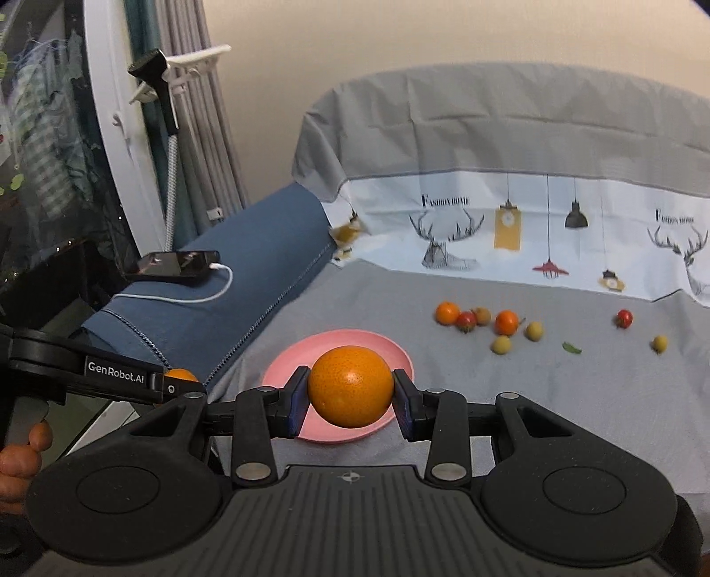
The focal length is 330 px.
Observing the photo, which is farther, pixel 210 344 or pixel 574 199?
pixel 574 199

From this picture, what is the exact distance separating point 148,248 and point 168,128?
537 mm

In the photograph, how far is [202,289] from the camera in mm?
444

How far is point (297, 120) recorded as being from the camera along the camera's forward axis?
3.212ft

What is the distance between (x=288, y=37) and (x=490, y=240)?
0.887 m

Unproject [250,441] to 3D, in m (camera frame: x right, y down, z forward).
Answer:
(-0.023, 0.033, 0.069)

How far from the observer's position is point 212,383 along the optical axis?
1.425 ft

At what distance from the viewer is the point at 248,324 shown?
0.521m

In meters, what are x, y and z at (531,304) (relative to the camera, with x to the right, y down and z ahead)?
(0.315, 0.013, 0.525)

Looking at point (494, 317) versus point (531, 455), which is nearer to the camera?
point (531, 455)

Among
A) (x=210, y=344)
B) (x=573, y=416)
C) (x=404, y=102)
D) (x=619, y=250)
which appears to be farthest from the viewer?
(x=404, y=102)

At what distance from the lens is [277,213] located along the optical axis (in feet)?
2.205

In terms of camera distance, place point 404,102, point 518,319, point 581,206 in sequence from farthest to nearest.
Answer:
point 404,102
point 581,206
point 518,319

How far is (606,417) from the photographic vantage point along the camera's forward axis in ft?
0.994

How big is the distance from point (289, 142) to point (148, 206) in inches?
22.84

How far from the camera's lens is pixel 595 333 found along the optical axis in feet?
1.398

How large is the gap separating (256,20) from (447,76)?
2.360 ft

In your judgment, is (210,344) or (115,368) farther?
(210,344)

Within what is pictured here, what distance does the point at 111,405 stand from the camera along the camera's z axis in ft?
3.048

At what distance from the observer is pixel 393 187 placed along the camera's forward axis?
776 mm

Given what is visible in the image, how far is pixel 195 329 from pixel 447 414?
1.344 feet

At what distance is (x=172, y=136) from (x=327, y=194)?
0.477 metres

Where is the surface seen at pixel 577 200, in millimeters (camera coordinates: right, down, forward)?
(516, -222, 612)
